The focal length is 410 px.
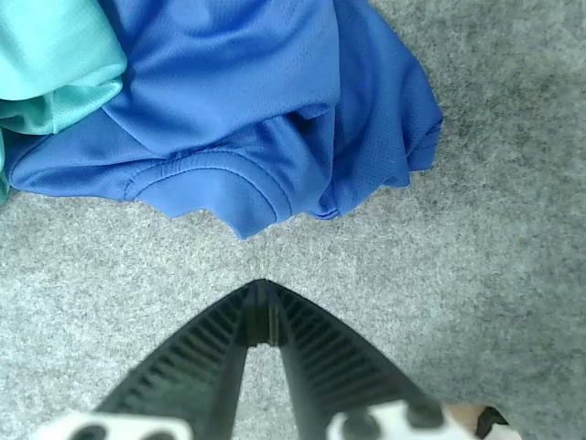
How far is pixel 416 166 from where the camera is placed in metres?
0.185

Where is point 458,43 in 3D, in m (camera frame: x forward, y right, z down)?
(0.180, 0.072, -0.077)

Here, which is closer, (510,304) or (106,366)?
(510,304)

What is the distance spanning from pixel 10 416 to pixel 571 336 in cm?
31.3

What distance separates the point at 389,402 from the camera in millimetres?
78

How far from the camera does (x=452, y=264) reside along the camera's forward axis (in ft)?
0.655

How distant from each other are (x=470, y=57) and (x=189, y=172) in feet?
0.431

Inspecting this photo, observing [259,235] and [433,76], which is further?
[259,235]

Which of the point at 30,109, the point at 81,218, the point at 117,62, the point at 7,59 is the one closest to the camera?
the point at 7,59

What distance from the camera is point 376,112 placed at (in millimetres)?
168

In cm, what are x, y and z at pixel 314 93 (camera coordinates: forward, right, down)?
(14.6, 0.8, -4.5)

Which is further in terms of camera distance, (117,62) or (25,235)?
(25,235)

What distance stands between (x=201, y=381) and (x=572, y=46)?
196 millimetres

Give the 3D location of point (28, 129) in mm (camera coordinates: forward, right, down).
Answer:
(186, -118, -41)

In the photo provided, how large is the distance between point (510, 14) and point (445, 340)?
0.496 feet

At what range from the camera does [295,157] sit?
0.514 feet

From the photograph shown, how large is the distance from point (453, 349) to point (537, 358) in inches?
1.59

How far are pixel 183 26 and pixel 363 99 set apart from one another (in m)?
0.078

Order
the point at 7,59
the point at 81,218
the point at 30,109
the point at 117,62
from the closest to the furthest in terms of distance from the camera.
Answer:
the point at 7,59
the point at 117,62
the point at 30,109
the point at 81,218

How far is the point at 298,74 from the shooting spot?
0.145 metres

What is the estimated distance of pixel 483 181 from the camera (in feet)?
0.626

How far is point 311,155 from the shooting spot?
159mm

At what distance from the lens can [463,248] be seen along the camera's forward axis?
0.198 m
